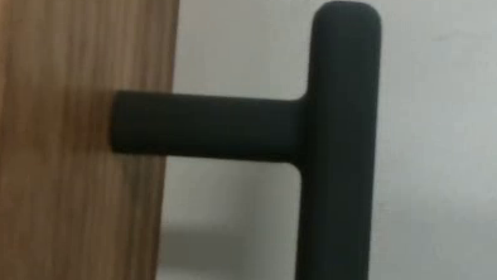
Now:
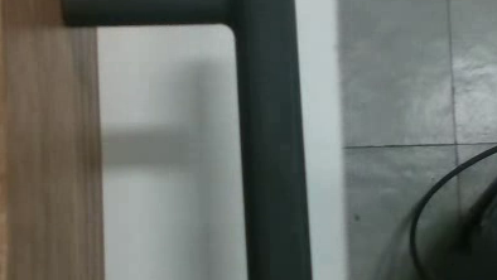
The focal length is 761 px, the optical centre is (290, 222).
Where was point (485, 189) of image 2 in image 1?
out of view
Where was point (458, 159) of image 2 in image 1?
out of view
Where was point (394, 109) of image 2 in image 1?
out of view
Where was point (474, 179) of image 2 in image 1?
out of view
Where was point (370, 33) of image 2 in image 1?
out of view
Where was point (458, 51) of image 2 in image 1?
out of view
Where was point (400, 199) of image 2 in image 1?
out of view
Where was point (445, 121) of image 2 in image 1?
out of view
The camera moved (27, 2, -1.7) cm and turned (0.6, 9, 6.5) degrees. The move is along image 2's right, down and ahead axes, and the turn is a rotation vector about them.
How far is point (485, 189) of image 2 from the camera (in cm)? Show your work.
Same point in image 1: out of view, so can't triangulate
Depth ≈ 81.6 cm
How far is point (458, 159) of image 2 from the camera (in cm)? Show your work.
Same point in image 1: out of view, so can't triangulate
Depth ≈ 82.3 cm
